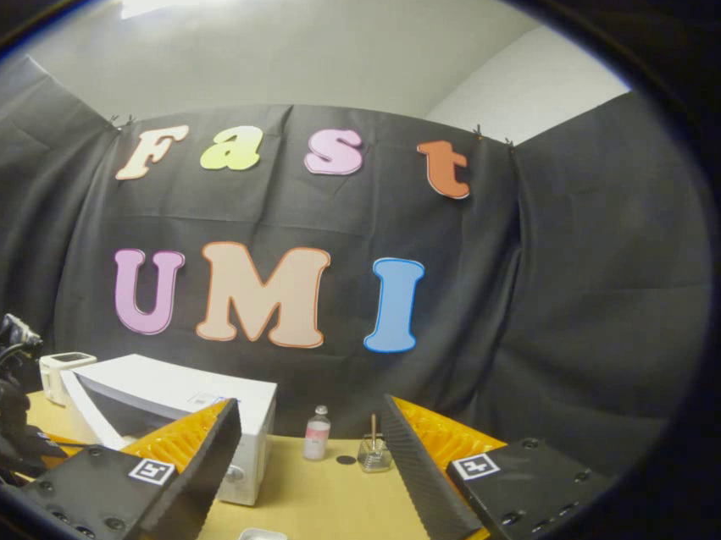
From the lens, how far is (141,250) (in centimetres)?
64.4

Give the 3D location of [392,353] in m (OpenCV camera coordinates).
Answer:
(0.101, 0.273, 0.756)

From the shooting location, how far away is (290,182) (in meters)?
0.776

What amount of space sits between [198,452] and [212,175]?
0.896 meters

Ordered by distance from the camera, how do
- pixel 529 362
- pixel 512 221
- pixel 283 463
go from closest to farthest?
pixel 283 463 < pixel 529 362 < pixel 512 221

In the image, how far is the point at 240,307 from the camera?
685 mm

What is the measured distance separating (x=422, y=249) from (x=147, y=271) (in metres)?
0.853

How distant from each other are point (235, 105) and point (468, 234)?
1.029m

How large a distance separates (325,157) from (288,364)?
730 mm

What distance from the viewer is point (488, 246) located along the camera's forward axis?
84.9 centimetres

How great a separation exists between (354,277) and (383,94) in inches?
72.91

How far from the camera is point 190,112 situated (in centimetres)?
76.3

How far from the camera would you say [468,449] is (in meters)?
0.083

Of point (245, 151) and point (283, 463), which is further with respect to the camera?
point (245, 151)

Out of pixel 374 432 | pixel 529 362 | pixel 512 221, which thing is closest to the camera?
pixel 374 432

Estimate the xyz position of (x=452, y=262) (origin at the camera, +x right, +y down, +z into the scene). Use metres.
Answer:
(0.294, -0.029, 0.833)

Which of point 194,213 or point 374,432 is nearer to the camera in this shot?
point 374,432

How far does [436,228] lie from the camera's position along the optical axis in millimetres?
835

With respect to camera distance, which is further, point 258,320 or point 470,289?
point 470,289

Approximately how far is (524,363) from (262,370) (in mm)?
823

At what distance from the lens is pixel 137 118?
899 millimetres

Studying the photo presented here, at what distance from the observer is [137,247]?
643mm

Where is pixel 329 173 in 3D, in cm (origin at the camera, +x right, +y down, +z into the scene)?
(-8.7, -34.4, 80.0)
